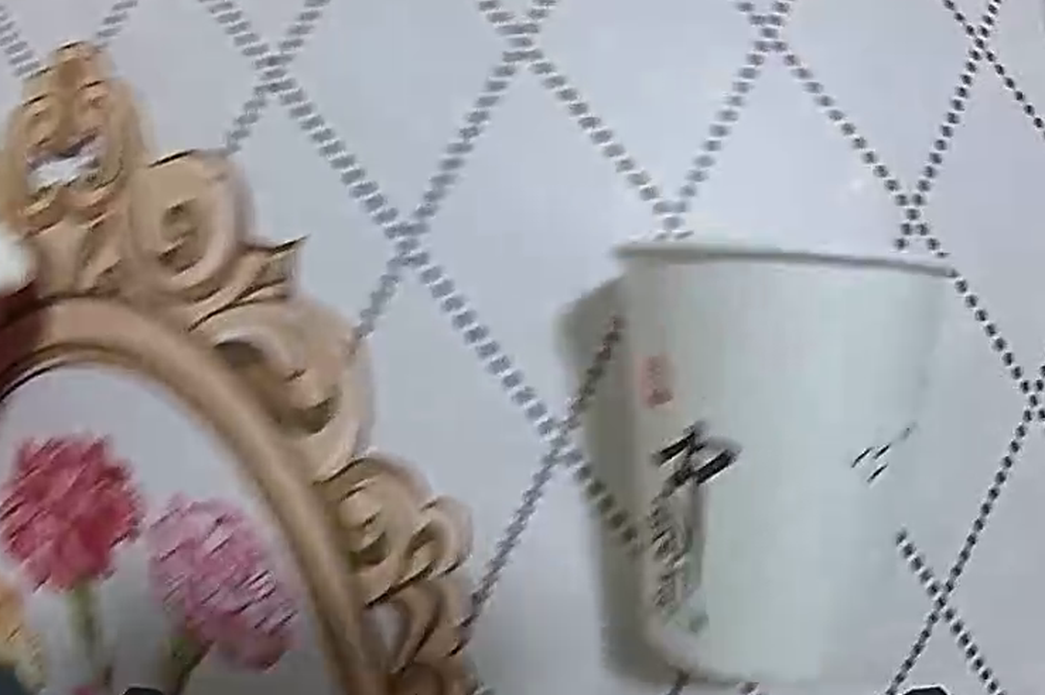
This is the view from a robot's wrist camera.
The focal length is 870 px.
Is the white cup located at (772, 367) too wide to fit between gripper fingers opened all the way to 10cm? no
Which way must the white cup move to be centred horizontally in the photo, right or left? left
